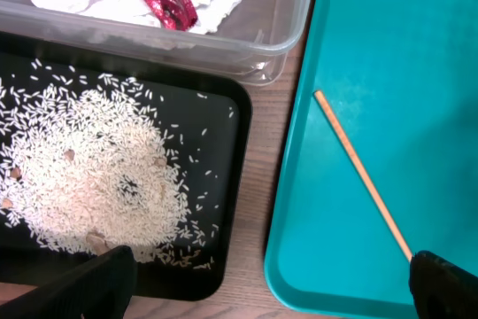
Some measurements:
Distance from the claw tips to the teal tray at pixel (431, 69) is estimated at 28.1 centimetres.
Distance from the claw tips to the black tray at pixel (28, 265) is estimated at 27.0 centimetres.
